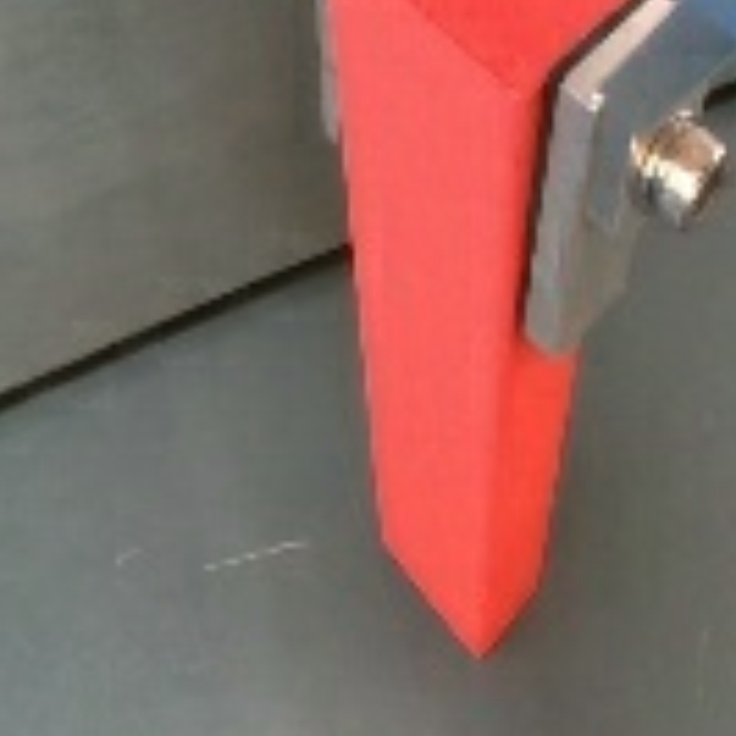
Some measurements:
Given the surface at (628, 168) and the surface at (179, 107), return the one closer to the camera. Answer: surface at (628, 168)
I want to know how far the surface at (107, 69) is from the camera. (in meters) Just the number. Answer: 0.268
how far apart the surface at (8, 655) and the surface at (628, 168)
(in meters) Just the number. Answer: 0.203
